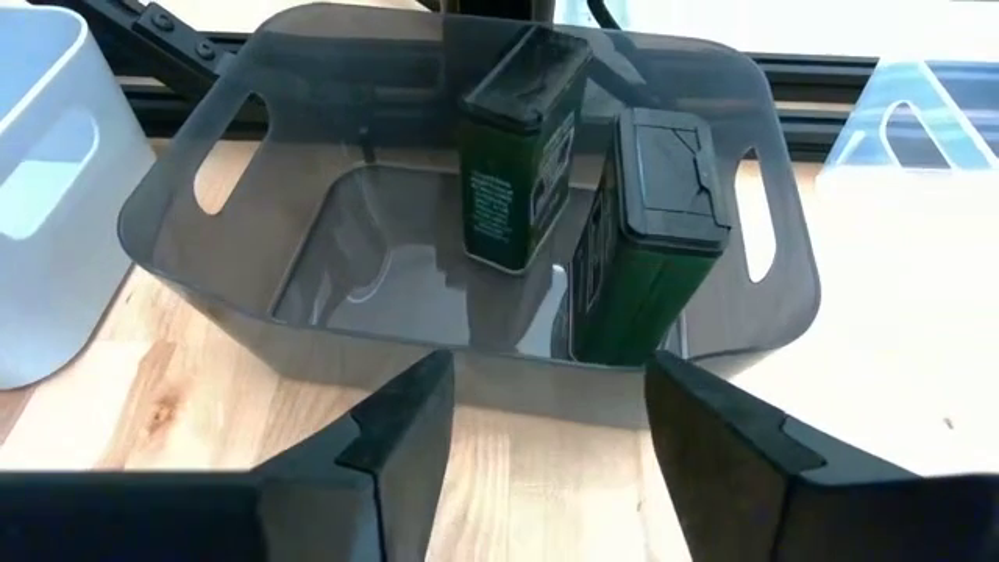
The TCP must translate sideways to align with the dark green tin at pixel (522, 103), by 4 mm left.
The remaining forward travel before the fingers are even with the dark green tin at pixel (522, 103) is 83 mm.
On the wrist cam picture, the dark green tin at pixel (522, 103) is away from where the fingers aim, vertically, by 53 mm up.
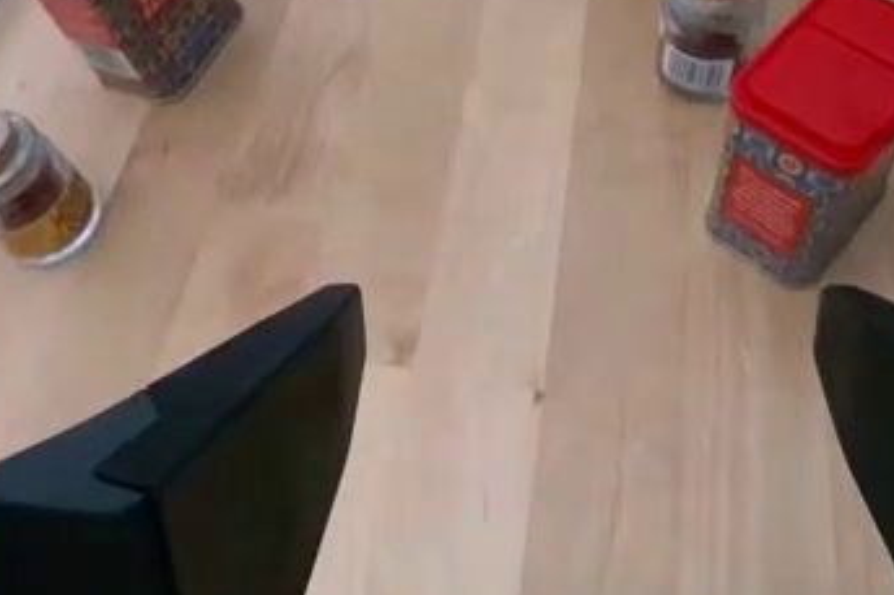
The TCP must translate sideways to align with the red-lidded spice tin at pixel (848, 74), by 89 mm right.
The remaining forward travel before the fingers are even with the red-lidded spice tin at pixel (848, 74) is 148 mm.
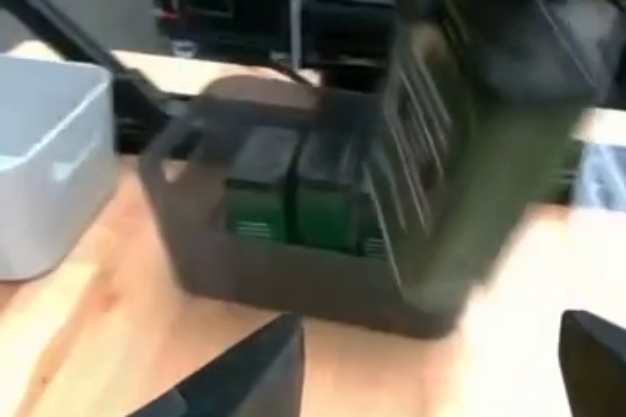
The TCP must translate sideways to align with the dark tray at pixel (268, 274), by 67 mm left.
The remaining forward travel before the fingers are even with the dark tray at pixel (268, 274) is 193 mm.
